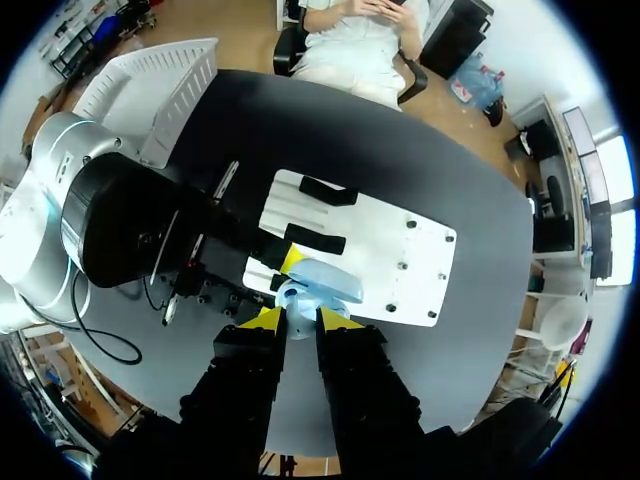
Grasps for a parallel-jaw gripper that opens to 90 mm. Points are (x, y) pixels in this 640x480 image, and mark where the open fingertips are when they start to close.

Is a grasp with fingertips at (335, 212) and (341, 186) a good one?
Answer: Yes

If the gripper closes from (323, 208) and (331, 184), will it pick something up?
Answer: Yes

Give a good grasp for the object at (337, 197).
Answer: [[320, 211], [329, 180]]

